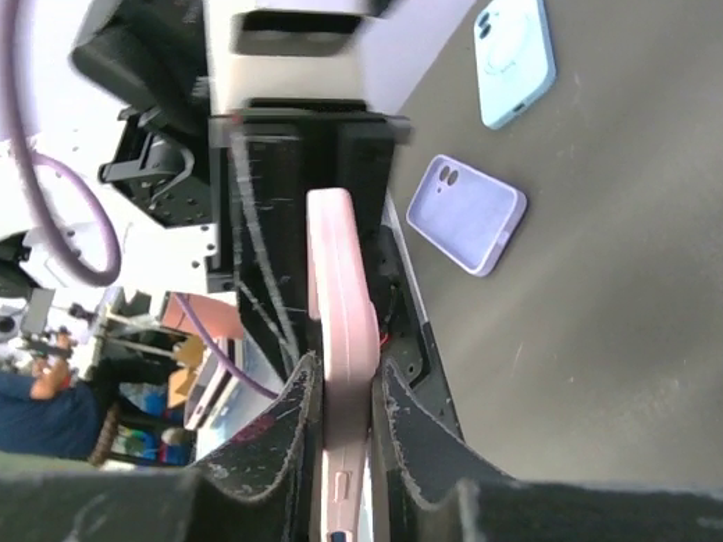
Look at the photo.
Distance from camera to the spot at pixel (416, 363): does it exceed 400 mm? Yes
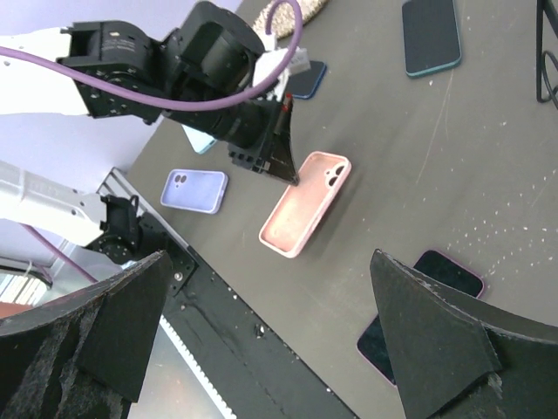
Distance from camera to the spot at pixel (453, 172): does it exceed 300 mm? Yes
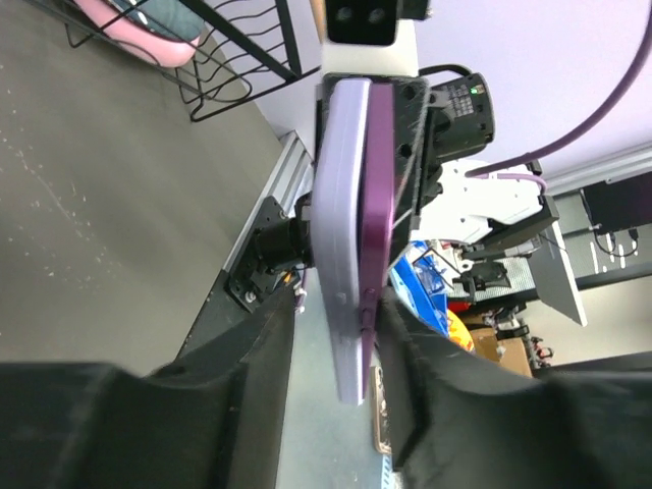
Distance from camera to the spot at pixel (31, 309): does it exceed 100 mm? Yes
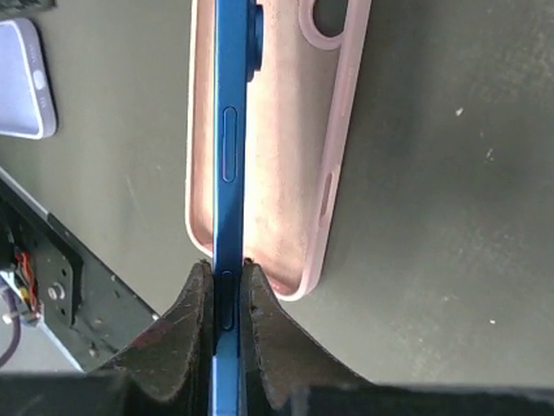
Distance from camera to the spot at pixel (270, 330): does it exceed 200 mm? No
